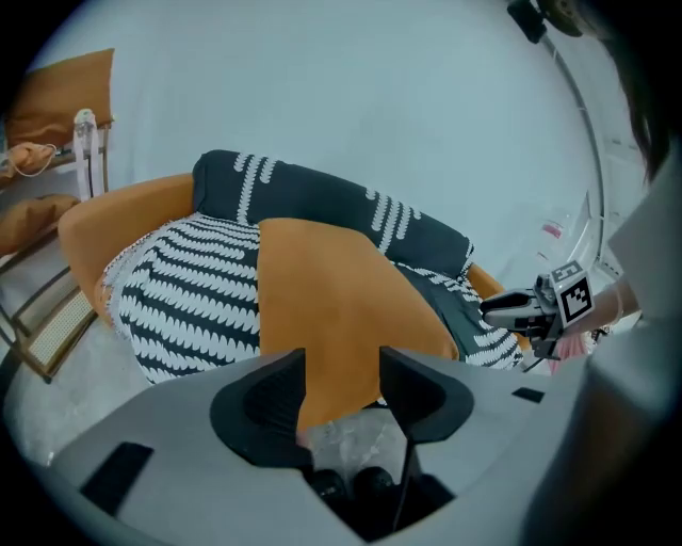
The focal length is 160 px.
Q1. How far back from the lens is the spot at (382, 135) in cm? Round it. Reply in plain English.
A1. I'd say 57 centimeters.

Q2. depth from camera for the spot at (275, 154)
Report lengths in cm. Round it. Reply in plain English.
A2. 58 centimeters or so.

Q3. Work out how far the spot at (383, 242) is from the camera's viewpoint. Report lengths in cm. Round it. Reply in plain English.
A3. I'd estimate 76 centimeters.

